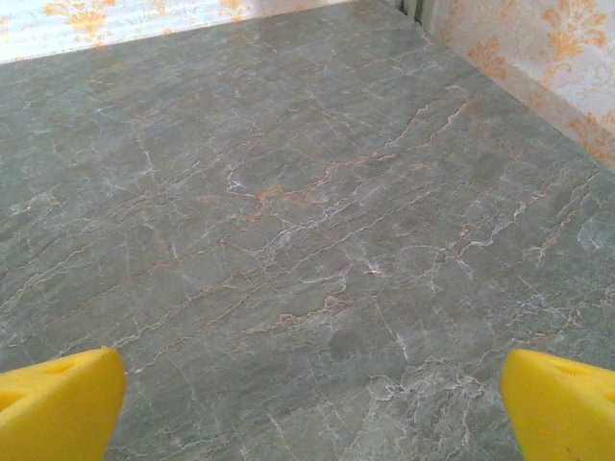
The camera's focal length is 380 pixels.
Could you tell me how far apart pixel 564,382 and pixel 135,412 really are, in mm? Number only. Answer: 151
I'd like the distance from the camera to pixel 137,167. Give it in mm. Number only. Answer: 249
Camera-to-pixel 33,381 range, in mm? Number only. Answer: 72
Estimate, in the real 3D scene, the distance from pixel 100,424 to pixel 561,144. Give it in mm. Number only. Answer: 289
Depth estimate for pixel 100,424, please. Give it in mm. Number only. Answer: 84
